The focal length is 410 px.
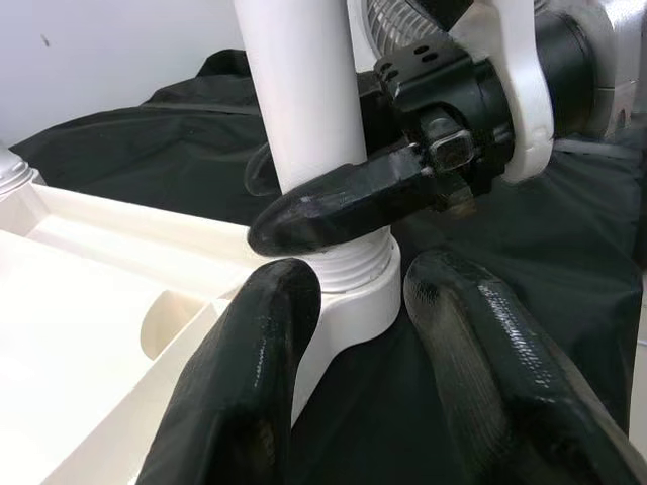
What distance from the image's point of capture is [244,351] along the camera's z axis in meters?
0.063

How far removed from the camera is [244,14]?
0.134m

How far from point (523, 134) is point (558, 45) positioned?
0.030 meters

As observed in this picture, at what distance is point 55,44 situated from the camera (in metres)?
0.525

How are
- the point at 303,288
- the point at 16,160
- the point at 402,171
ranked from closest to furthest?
the point at 303,288
the point at 402,171
the point at 16,160

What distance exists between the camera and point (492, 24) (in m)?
0.122

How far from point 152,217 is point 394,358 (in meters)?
0.165

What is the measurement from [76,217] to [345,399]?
250 millimetres

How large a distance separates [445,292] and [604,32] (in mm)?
107

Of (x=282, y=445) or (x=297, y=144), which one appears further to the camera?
(x=297, y=144)

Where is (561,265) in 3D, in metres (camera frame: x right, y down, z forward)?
(0.136, 0.014, 0.240)

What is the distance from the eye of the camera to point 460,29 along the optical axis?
0.136 metres

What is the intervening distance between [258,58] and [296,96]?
1.8 centimetres

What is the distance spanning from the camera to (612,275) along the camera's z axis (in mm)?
230

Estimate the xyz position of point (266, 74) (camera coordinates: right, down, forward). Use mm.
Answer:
(-20, -56, 141)

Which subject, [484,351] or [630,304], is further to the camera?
[630,304]

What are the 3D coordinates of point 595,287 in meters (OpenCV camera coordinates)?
(0.146, 0.026, 0.224)

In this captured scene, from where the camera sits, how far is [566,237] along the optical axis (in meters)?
0.256

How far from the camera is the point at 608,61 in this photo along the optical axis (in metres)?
0.127

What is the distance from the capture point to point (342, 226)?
14.1cm

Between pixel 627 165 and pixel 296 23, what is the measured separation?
29.2 cm

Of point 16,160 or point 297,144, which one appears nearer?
point 297,144

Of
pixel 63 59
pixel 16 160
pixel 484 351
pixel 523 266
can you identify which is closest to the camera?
pixel 484 351
